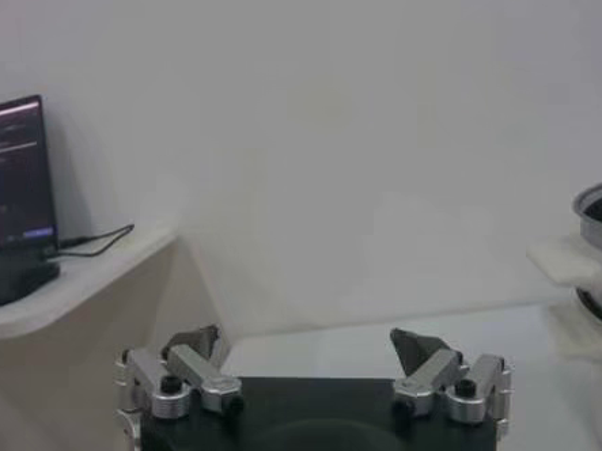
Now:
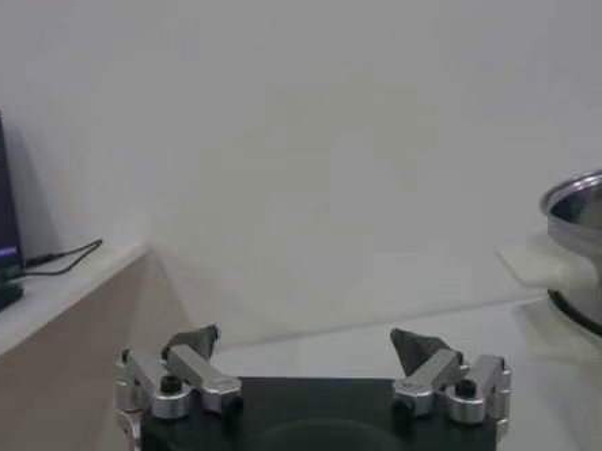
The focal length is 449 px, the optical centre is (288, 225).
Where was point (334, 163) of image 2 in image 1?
[364, 158]
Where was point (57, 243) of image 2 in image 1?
[91, 226]
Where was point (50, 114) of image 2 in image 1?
[88, 101]
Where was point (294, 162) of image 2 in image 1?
[323, 155]
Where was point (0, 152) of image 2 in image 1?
[40, 137]
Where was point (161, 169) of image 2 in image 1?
[192, 157]
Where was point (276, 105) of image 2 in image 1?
[308, 98]
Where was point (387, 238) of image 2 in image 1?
[414, 234]
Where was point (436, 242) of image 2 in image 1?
[463, 240]
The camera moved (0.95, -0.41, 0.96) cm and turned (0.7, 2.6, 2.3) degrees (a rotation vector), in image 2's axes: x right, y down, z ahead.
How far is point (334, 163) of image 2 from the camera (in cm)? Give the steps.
Match in image 1: (364, 158)
Lens distortion: small
With the camera's turn undone = (364, 158) rotated by (-0.7, -2.6, -2.3) degrees = (340, 161)
Disparity in x = 340 - 334 = 6 px, too small to triangulate
Estimated depth ≈ 65.8 cm
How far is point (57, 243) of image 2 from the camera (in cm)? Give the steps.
Match in image 1: (91, 226)
Lens distortion: small
With the camera's turn undone = (91, 226) rotated by (-0.7, -2.6, -2.3) degrees = (66, 240)
Disparity in x = 66 - 57 = 9 px, too small to triangulate
Estimated depth ≈ 72.9 cm
